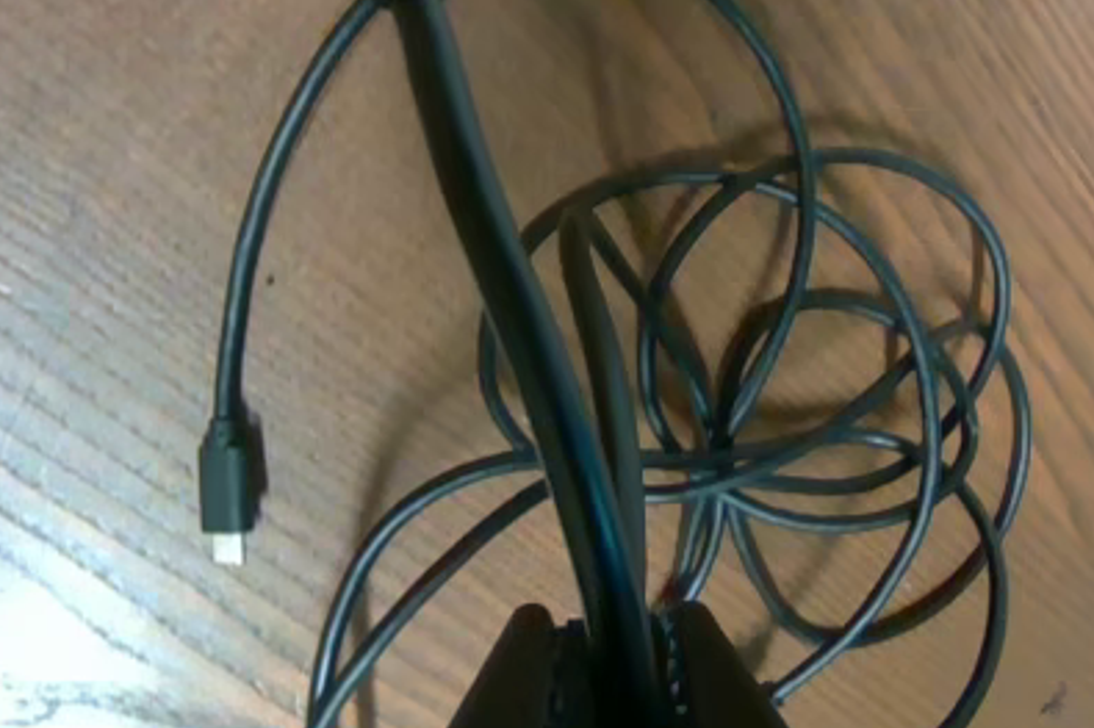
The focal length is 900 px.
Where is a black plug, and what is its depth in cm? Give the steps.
Pixel: (234, 466)
Edge pixels: (232, 416), (232, 563)
Apparent size = 563 - 416 = 147 px
Physical size ~ 3.5 cm
Distance from the camera = focal length * physical size / apparent size = 900 * 3.5 / 147 = 21.4 cm
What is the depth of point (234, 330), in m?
0.202
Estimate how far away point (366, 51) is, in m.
0.205
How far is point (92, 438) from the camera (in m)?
0.196
